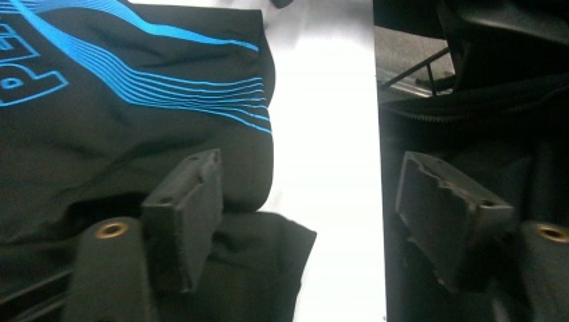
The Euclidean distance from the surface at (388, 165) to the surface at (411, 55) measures 1.11 m.
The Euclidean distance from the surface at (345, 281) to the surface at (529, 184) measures 0.13 m.
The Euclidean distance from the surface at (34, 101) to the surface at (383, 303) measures 0.24 m.
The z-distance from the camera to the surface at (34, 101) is 0.18 m.
